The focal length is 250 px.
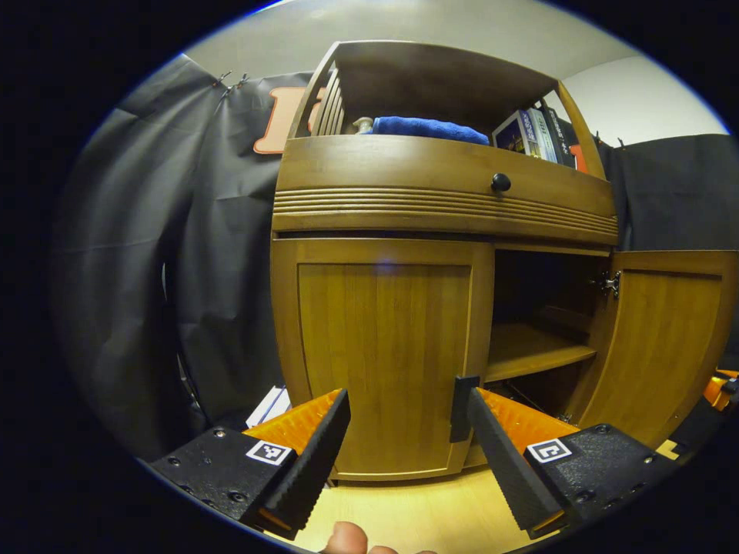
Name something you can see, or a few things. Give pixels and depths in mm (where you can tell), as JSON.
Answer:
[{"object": "wooden shoe cabinet", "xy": [440, 199], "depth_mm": 260}, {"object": "inner shelf", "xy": [533, 354], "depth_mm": 323}, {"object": "folded blue towel", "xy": [426, 129], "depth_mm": 279}, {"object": "pale wooden desk", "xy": [416, 519]}, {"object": "dark handle", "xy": [459, 407], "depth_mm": 266}, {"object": "round black knob", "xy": [501, 183], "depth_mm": 245}]

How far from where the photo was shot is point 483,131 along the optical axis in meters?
0.595

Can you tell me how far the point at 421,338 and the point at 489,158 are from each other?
0.909 ft

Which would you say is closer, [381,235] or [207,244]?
[381,235]

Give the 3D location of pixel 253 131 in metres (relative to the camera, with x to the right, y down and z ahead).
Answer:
(-0.398, -0.523, 0.598)

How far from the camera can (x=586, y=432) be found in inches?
1.92

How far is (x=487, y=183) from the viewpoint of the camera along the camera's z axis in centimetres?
25.9

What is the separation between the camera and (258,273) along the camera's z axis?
0.607 meters

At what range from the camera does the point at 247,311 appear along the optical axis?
0.589m

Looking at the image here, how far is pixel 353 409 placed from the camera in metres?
0.287

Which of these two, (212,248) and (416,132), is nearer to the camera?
(416,132)

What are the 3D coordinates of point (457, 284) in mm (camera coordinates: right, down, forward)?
(102, 10, 273)

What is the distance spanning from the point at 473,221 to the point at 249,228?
0.556 metres

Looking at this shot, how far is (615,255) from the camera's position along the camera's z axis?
0.251m

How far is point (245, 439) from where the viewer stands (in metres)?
0.070

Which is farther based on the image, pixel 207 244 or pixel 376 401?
pixel 207 244

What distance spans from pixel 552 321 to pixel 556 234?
0.957 ft

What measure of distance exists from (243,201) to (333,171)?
0.453 metres
